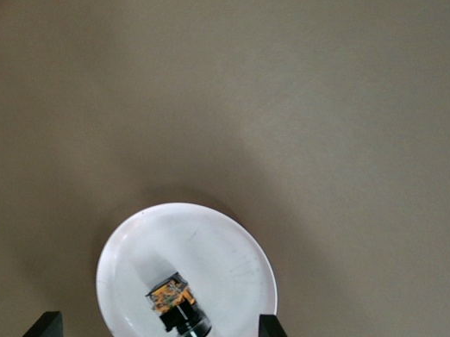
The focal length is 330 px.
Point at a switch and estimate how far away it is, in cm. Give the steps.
Pixel: (178, 308)
Edge pixels: (163, 322), (196, 301)
Size in the image = sqrt((196 - 163)**2 + (322 - 301)**2) = 39 px
True size ~ 3.9 cm
Distance = focal length * true size / size in the image = 330 * 3.9 / 39 = 33.0 cm
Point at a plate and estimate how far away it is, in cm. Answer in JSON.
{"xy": [228, 251], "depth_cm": 33.4}
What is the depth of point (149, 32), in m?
0.323
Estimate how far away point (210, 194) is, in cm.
33.2
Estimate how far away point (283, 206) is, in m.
0.319
